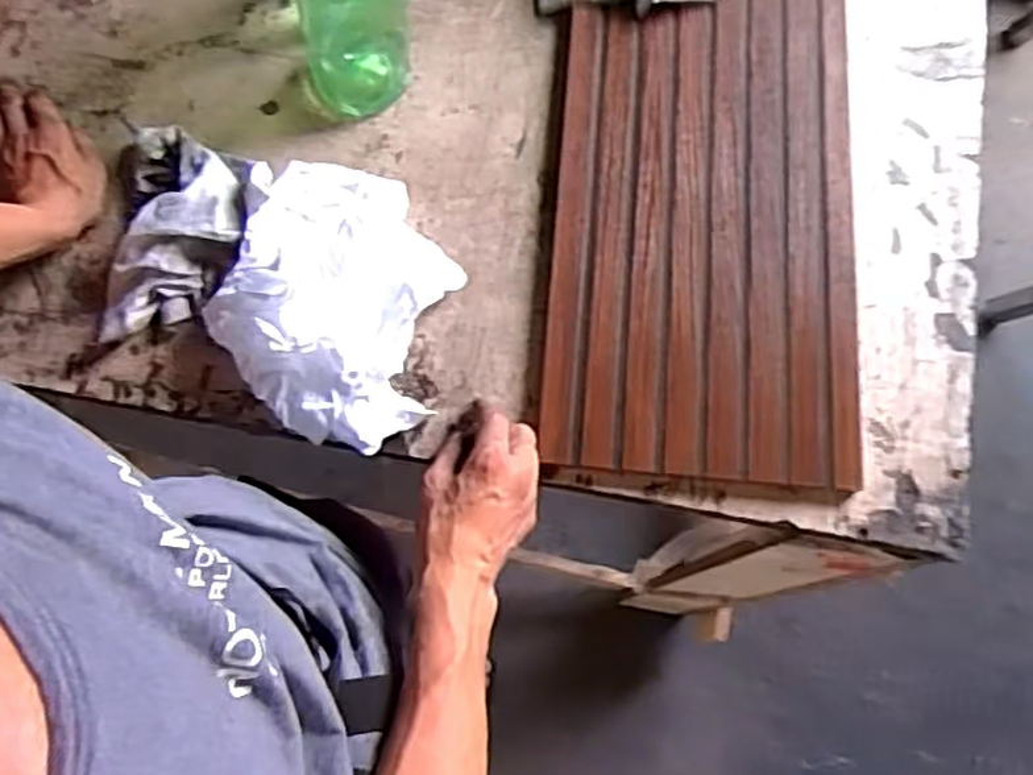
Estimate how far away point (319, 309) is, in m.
0.635
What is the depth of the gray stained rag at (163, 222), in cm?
68.4
